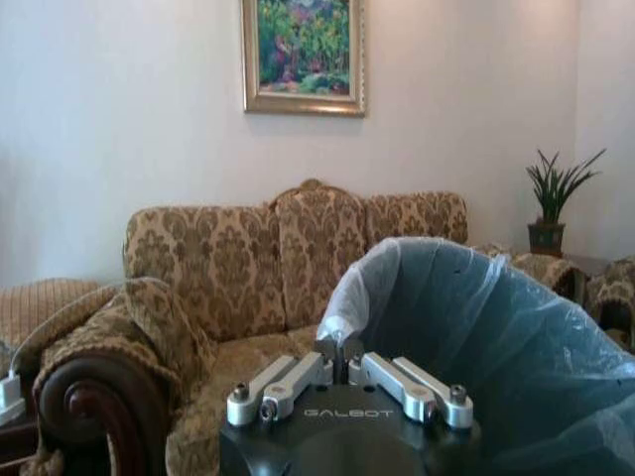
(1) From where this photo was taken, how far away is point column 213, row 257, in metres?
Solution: 1.622 m
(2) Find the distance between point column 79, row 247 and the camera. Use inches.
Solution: 66.3 in
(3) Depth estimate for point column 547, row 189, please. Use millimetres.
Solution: 2530 mm
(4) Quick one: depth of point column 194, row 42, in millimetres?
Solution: 1836 mm
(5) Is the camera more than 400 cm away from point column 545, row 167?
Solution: No
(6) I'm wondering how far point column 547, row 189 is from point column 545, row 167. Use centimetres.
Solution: 39.2 cm
